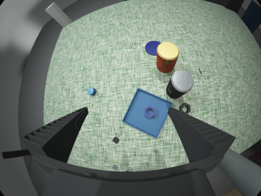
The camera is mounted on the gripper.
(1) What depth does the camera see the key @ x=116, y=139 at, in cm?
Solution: 36.9 cm
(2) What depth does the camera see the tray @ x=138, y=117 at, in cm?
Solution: 36.5 cm
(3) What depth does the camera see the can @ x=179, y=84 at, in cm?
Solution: 23.7 cm
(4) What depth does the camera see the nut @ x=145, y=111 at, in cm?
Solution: 34.3 cm
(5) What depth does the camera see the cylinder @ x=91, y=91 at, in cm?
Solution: 40.5 cm
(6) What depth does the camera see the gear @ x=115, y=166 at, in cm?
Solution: 34.6 cm
